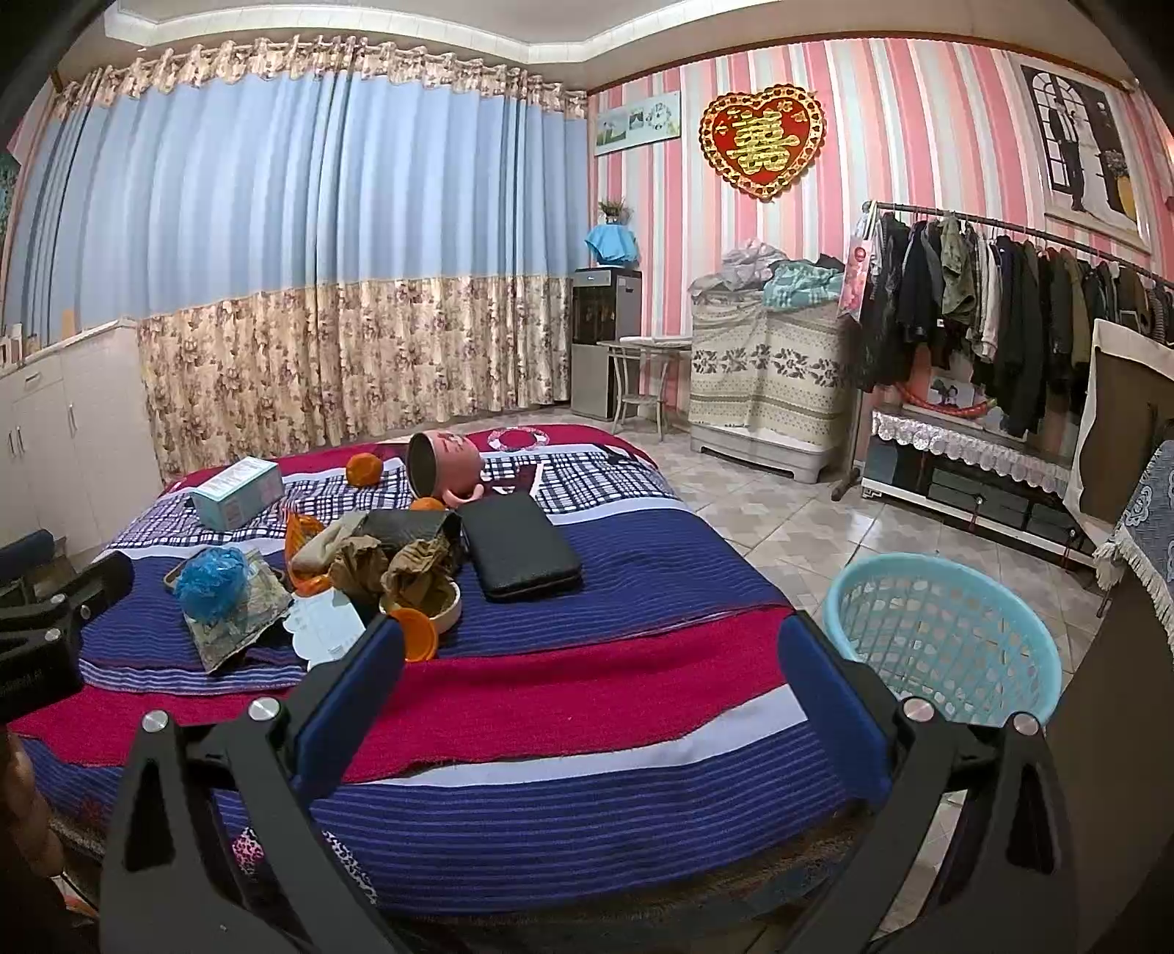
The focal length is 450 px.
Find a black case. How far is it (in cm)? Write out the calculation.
Location: (519, 551)
Edge pixels: (471, 556), (560, 532)
Size in pixels = sqrt((560 - 471)^2 + (556 - 532)^2) = 92 px
True size: about 8.0 cm
Depth = focal length * true size / size in pixels = 450 * 8.0 / 92 = 39.1 cm
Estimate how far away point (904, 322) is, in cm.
137.3
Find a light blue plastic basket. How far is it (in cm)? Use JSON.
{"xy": [943, 634], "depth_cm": 35.7}
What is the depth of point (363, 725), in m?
0.08
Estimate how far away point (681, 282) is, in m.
2.66
